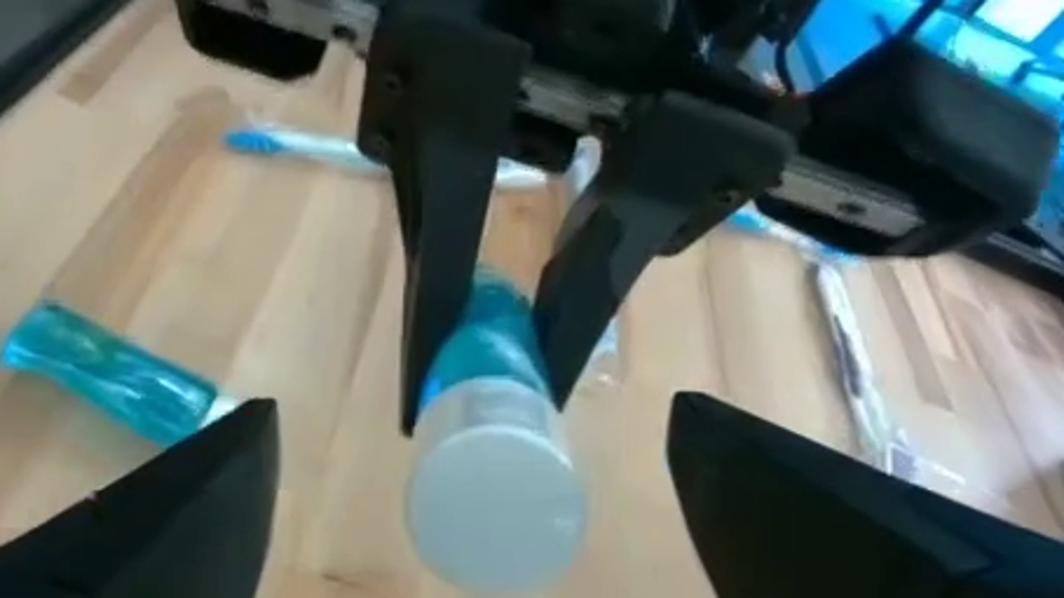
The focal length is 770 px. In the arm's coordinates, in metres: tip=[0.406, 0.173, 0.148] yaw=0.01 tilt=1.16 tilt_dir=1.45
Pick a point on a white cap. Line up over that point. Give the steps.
White cap: at (498, 498)
Where the gripper would land: (492, 434)
Error right in the image ≈ -0.004 m
Error up in the image ≈ -0.016 m
Image right, in the arm's axes = (cos(yaw), sin(yaw)) = (cos(0.01), sin(0.01)) = (1.000, 0.010)
Image up, in the arm's axes = (-sin(yaw), cos(yaw)) = (-0.010, 1.000)
Move = error right × image right + error up × image up = -0.004 × (1.000, 0.010) + (-0.016) × (-0.010, 1.000) = (-0.004, -0.016) m
Goal = tip + move = (0.406, 0.173) + (-0.004, -0.016) = (0.402, 0.157) m
Distance to move = √((-0.004)² + (-0.016)²) = 0.016 m
Already lined up (within 0.02 m)? 0.016 < 0.02, so yes
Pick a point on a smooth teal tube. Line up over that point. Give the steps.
Smooth teal tube: at (153, 395)
Where the gripper would land: (492, 434)
Error right in the image ≈ -0.062 m
Error up in the image ≈ 0.094 m
Image right, in the arm's axes = (cos(yaw), sin(yaw)) = (cos(0.01), sin(0.01)) = (1.000, 0.010)
Image up, in the arm's axes = (-sin(yaw), cos(yaw)) = (-0.010, 1.000)
Move = error right × image right + error up × image up = -0.062 × (1.000, 0.010) + 0.094 × (-0.010, 1.000) = (-0.063, 0.093) m
Goal = tip + move = (0.406, 0.173) + (-0.063, 0.093) = (0.343, 0.266) m
Distance to move = √((-0.063)² + 0.093²) = 0.112 m
Already lined up (within 0.02 m)? 0.112 ≥ 0.02, so no
